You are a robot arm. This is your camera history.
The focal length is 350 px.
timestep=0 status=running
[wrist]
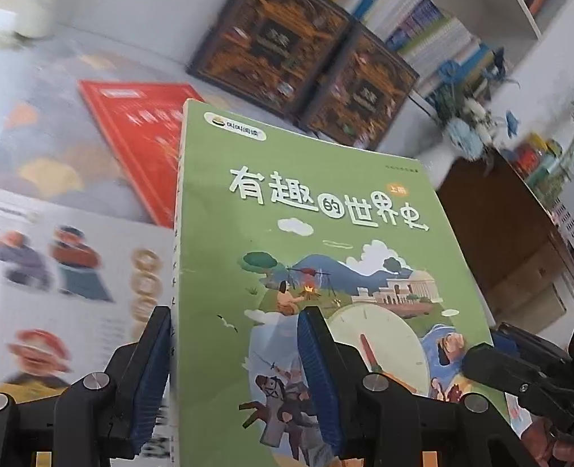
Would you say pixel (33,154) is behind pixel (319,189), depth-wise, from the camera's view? yes
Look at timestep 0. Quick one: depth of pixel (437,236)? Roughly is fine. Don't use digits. twenty-one centimetres
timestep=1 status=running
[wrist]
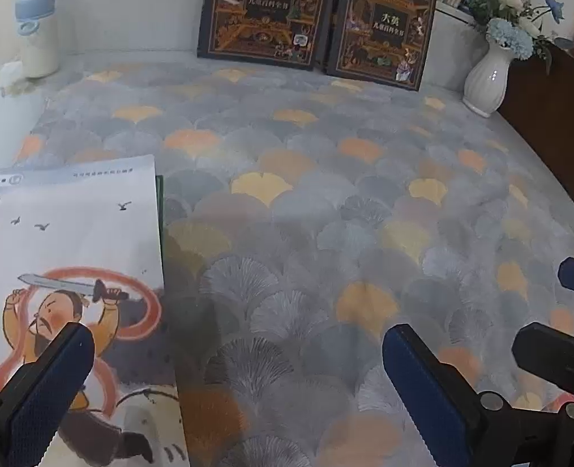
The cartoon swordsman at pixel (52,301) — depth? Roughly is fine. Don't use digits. thirteen centimetres
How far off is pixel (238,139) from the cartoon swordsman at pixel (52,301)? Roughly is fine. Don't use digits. twenty-six centimetres
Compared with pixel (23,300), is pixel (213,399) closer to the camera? no
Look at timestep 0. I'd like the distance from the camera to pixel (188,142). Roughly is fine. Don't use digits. sixteen centimetres
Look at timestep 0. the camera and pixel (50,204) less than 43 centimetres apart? yes
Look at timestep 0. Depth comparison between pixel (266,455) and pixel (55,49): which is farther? pixel (55,49)
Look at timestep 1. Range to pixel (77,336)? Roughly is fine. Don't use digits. nine centimetres
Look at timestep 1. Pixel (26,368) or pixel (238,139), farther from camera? pixel (238,139)
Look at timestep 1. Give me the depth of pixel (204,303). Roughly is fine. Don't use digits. twenty-two centimetres
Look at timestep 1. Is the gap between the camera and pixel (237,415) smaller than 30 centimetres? yes
